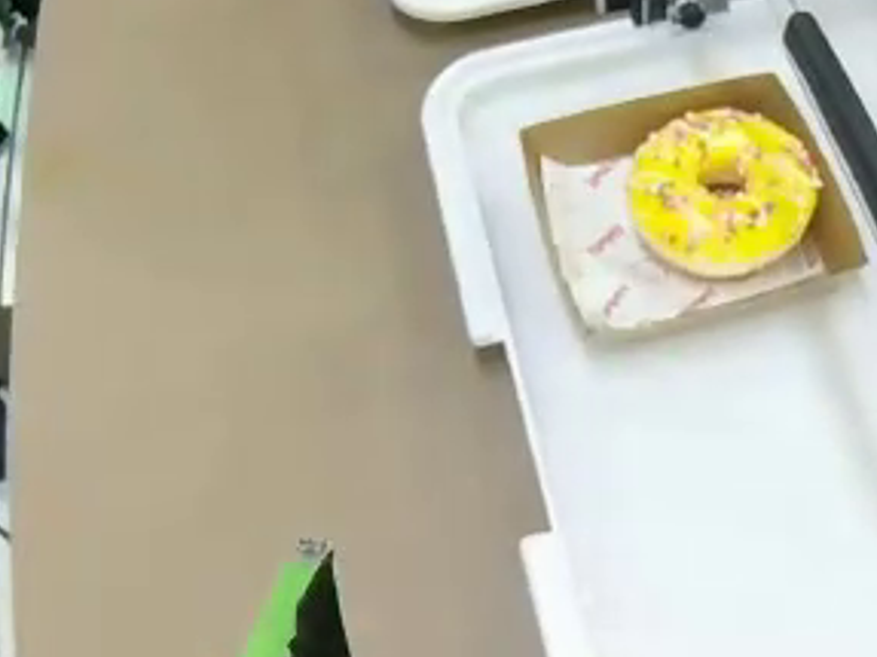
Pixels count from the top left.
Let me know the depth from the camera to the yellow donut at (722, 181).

around 561 millimetres

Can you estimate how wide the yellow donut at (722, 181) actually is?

around 92 millimetres

